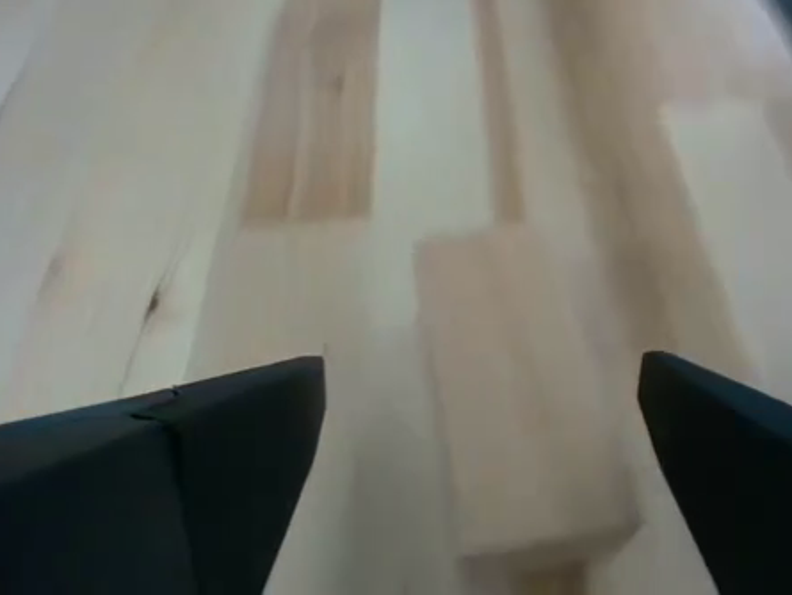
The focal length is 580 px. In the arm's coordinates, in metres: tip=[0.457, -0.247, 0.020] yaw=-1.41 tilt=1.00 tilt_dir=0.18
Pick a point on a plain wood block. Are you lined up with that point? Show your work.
Plain wood block: at (525, 398)
Going straight down, the gripper lands at: (478, 421)
Offset right in the picture ≈ 0.011 m
Offset up in the picture ≈ 0.004 m
Picture right, in the arm's axes = (cos(yaw), sin(yaw)) = (cos(-1.41), sin(-1.41)) = (0.160, -0.987)
Picture up, in the arm's axes = (-sin(yaw), cos(yaw)) = (0.987, 0.160)
Move = offset right × picture right + offset up × picture up = 0.011 × (0.160, -0.987) + 0.004 × (0.987, 0.160) = (0.006, -0.010) m
Target = tip + move = (0.457, -0.247) + (0.006, -0.010) = (0.463, -0.257) m
Length of the move = √(0.006² + (-0.010)²) = 0.012 m
Lined up (within 0.02 m)? 0.012 < 0.02, so yes
